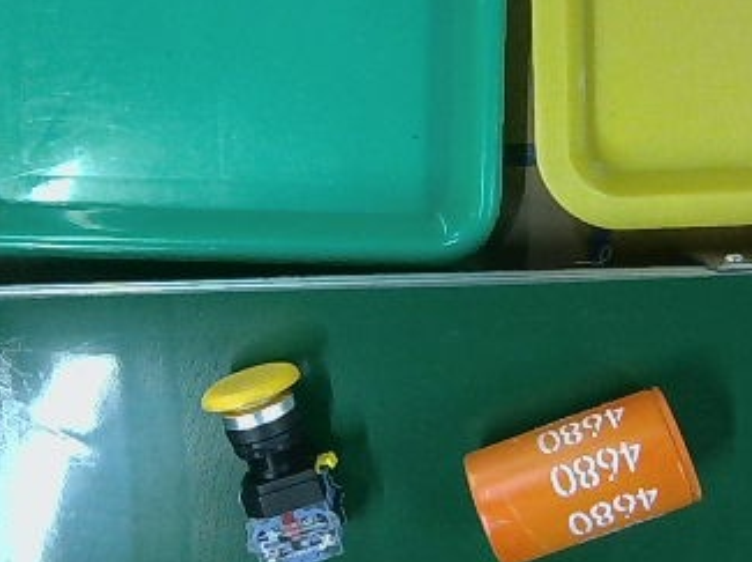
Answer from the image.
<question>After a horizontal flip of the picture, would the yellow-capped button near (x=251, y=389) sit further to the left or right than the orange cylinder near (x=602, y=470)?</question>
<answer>right</answer>
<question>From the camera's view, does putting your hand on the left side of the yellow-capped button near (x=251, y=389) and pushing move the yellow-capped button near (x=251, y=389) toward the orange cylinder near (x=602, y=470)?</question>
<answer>yes</answer>
